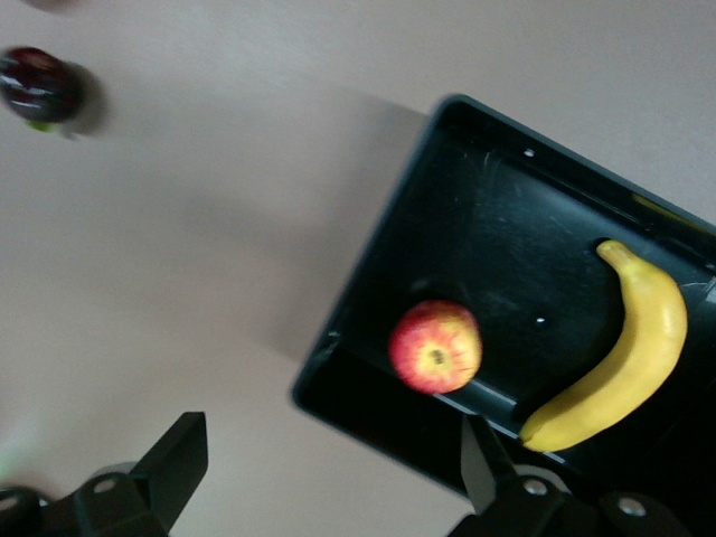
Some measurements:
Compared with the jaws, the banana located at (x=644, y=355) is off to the right.
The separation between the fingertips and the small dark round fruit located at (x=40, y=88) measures 37 cm.
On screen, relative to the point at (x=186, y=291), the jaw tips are lower.
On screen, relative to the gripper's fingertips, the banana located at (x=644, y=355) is higher.
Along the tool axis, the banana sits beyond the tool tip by 16 cm.
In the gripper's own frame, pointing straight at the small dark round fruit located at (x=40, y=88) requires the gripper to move up.
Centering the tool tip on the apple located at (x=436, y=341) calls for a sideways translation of 7 cm right.
